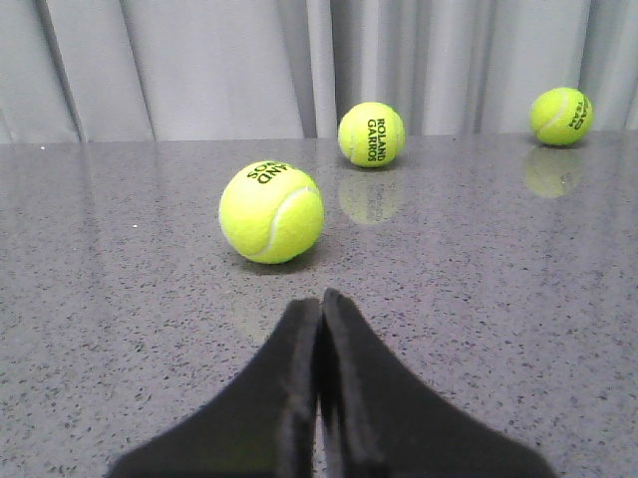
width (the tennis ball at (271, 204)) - 6.6 centimeters
